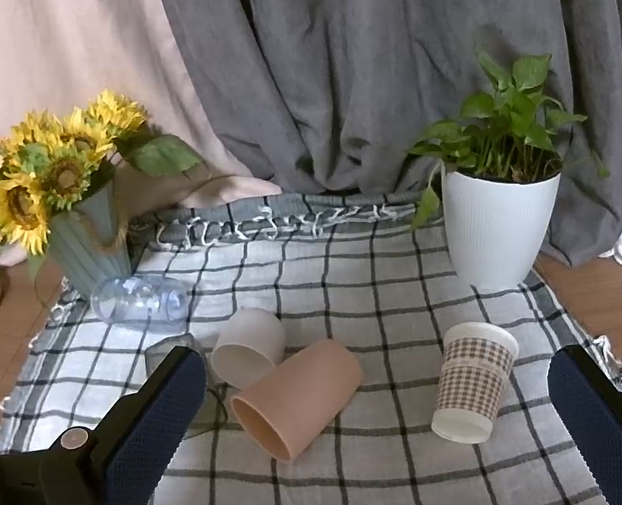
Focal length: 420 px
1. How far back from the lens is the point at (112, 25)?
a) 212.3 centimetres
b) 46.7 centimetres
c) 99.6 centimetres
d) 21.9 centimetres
b
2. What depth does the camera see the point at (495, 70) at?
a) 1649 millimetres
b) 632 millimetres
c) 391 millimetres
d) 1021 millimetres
c
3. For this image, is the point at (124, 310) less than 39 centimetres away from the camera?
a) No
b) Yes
a
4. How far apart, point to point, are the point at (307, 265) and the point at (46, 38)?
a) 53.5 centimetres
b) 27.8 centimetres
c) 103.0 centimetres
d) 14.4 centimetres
a
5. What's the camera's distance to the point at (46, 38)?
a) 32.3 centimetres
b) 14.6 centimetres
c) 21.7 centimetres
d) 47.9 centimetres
d
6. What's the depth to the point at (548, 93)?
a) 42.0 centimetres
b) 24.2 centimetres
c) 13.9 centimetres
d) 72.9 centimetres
a
